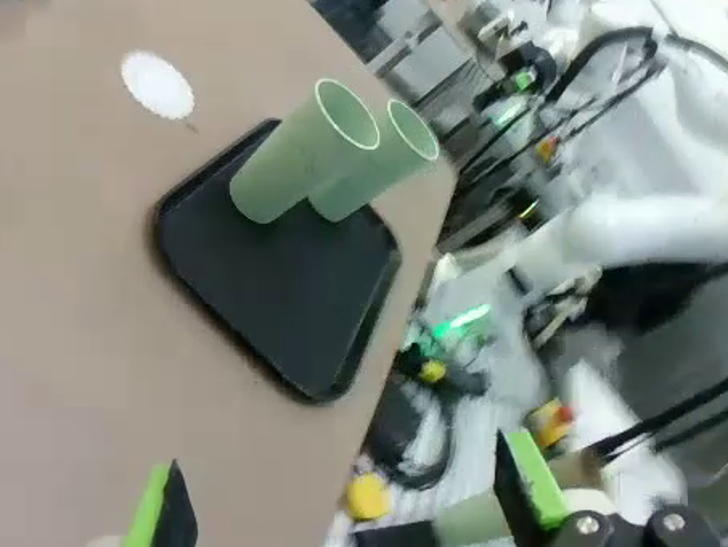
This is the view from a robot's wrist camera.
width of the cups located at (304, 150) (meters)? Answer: 0.070 meters
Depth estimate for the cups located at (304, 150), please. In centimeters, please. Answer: 55.5 centimeters
